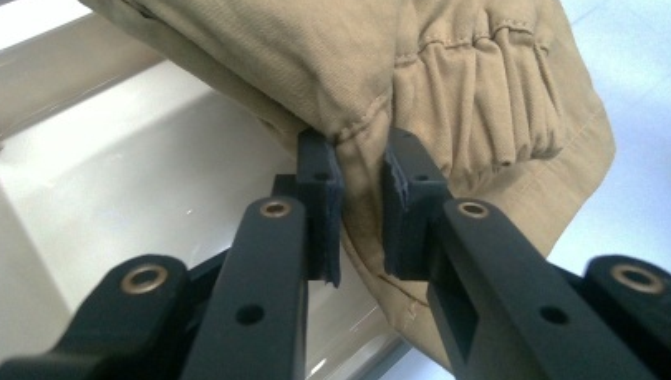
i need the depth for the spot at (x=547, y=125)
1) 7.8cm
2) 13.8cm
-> 2)
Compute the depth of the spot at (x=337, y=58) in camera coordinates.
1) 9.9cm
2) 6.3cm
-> 1)
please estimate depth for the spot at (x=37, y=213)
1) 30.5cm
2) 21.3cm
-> 2)
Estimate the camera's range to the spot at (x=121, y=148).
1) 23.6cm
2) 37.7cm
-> 1)
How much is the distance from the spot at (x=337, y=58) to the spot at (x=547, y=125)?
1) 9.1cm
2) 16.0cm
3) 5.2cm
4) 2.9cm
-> 1)
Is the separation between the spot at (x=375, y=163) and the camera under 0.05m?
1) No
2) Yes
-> 1)
